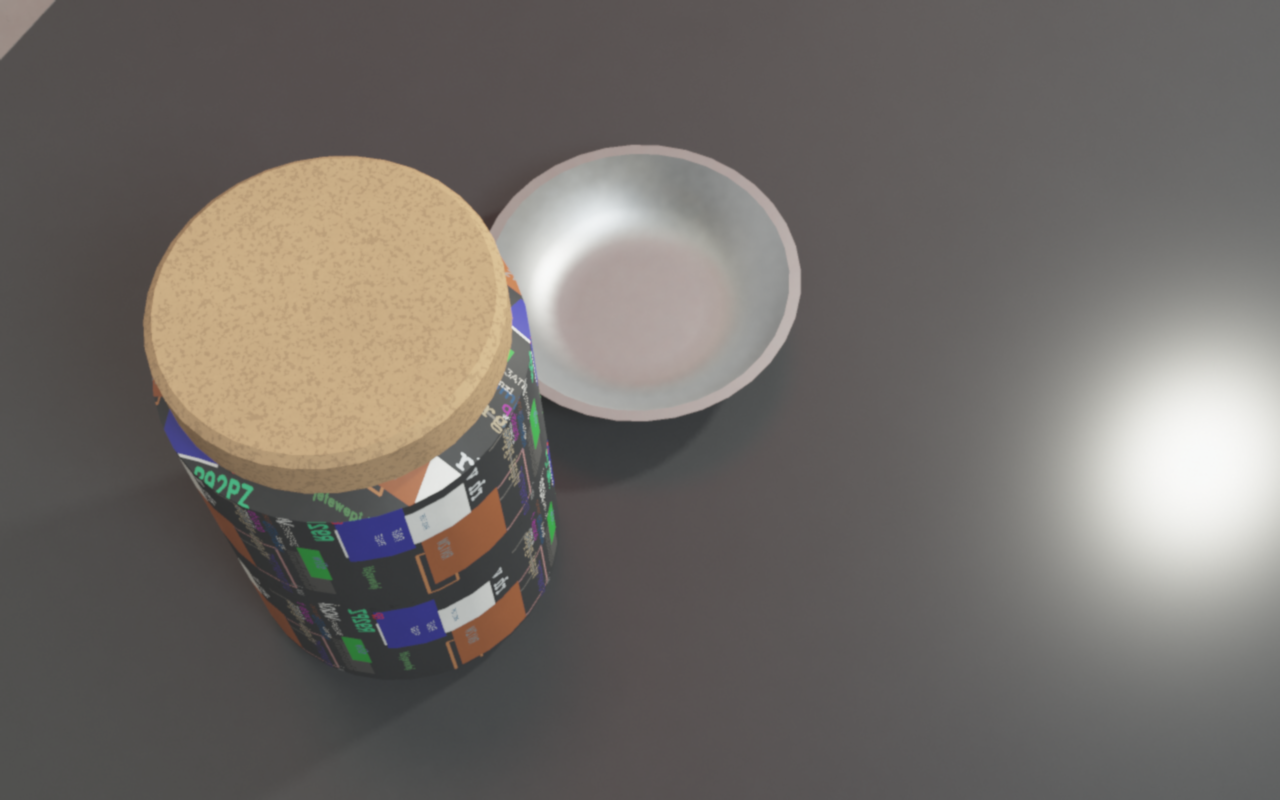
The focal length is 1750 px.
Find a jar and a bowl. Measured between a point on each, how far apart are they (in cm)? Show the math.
Jar: pixel (360, 411), depth ~ 33.6 cm
Bowl: pixel (648, 280), depth ~ 48.7 cm
Difference in the image plane ~ 6.6 cm
Depth difference = 48.7 - 33.6 = 15.1 cm
Total distance = sqrt(difference in the image plane**2 + depth difference**2) = sqrt(6.6**2 + 15.1**2) = 16.5 cm
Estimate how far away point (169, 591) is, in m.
0.451
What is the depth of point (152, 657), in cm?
44.3
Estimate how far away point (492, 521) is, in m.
0.380
